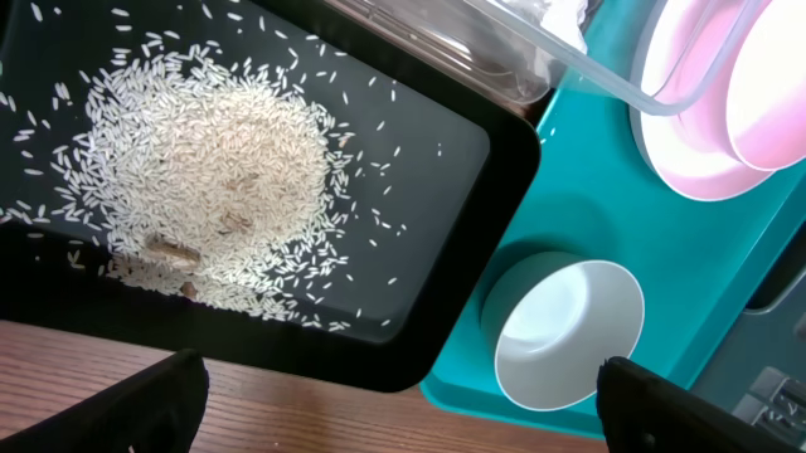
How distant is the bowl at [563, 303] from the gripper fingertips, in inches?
roughly 10.5 inches
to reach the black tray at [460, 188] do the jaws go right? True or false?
true
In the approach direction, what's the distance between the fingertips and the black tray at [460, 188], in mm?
Roughly 185 millimetres.
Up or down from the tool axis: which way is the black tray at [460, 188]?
Down.
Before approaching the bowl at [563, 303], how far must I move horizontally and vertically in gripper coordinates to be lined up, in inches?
Right by 5.0 inches, down by 5.0 inches.
